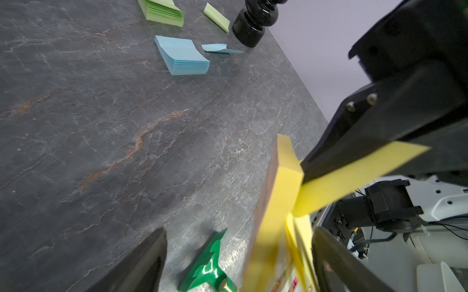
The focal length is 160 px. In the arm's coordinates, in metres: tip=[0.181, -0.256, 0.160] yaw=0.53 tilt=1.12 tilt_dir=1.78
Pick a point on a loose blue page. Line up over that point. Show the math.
Loose blue page: pixel (220, 48)
Spot straight below the gripper: (236, 236)
Gap right in the image ≈ 0.032 m, ignoring height (the point only appears left of the landing spot because of the viewpoint)
Gap up in the image ≈ 0.389 m
Image right, in the arm's axes = (cos(yaw), sin(yaw)) = (cos(0.53), sin(0.53)) = (0.863, 0.506)
Image up, in the arm's axes = (-sin(yaw), cos(yaw)) = (-0.506, 0.863)
Move = gap right × image right + gap up × image up = 0.032 × (0.863, 0.506) + 0.389 × (-0.506, 0.863) = (-0.169, 0.352) m
New position = tip + move = (0.181, -0.256) + (-0.169, 0.352) = (0.012, 0.096) m
Distance to move = √((-0.169)² + 0.352²) = 0.390 m
Lined up already (within 0.02 m)? 0.390 ≥ 0.02, so no
